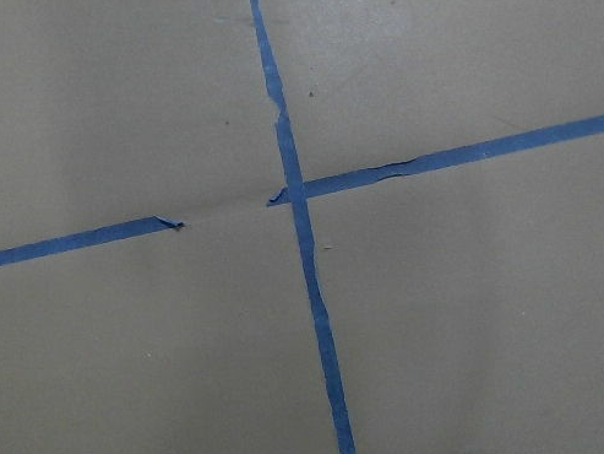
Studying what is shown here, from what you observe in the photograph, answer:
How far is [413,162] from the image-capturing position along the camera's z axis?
34.8 cm

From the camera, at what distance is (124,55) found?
0.366m

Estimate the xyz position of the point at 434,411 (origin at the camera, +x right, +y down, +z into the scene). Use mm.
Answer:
(78, 109, 334)

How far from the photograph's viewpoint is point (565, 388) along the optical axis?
331 millimetres

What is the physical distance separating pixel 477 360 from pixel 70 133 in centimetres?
29.1

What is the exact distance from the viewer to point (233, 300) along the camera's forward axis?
34.7cm

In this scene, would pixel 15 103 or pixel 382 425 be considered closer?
pixel 382 425

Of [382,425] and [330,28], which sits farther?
[330,28]

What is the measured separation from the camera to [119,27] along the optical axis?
368 mm

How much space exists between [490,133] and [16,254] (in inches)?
12.11

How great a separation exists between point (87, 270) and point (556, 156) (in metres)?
0.295

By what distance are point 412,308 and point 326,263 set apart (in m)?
0.058

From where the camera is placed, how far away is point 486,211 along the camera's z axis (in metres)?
0.342

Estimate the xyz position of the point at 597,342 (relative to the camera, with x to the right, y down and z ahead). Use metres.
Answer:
(0.169, 0.067, 0.332)

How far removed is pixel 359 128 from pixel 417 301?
0.110 metres

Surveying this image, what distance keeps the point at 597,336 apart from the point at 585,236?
2.29 inches

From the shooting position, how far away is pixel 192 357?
34.5 centimetres

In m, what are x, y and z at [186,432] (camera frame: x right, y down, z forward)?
(-0.071, 0.127, 0.342)

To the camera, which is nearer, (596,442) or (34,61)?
(596,442)

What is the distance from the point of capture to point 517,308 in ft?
1.103

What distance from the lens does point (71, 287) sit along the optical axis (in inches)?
13.95
